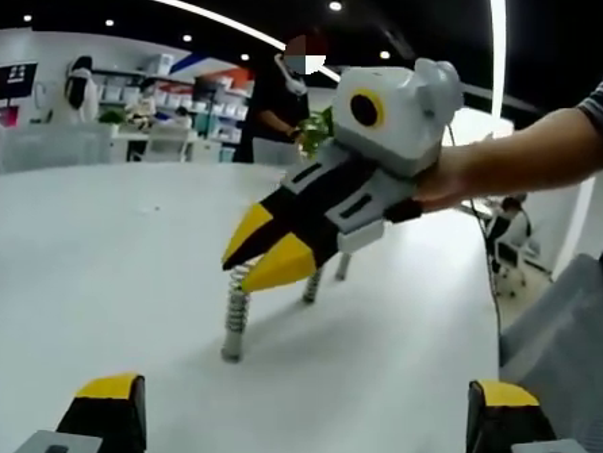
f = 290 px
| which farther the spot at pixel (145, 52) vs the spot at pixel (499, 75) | The spot at pixel (145, 52) |
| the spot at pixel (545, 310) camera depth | 0.254 metres |
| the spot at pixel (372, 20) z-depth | 3.090 metres |
